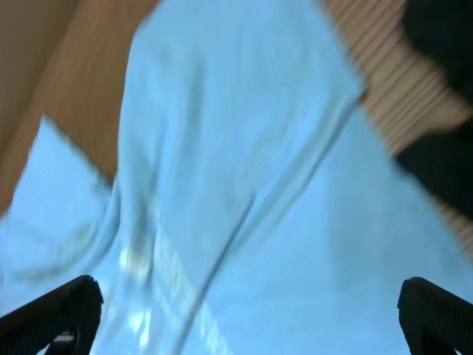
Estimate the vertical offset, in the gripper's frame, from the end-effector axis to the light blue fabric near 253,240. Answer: down by 4.7 in
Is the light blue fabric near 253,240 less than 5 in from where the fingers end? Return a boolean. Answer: false
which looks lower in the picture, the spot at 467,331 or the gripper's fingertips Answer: the spot at 467,331
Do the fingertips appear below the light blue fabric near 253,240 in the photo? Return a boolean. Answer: true
